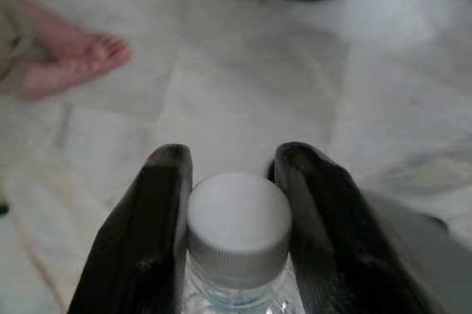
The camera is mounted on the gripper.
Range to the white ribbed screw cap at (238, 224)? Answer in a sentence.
The depth of the white ribbed screw cap at (238, 224) is 7.9 cm.
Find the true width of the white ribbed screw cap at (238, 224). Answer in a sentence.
The width across the white ribbed screw cap at (238, 224) works out to 2.4 cm.
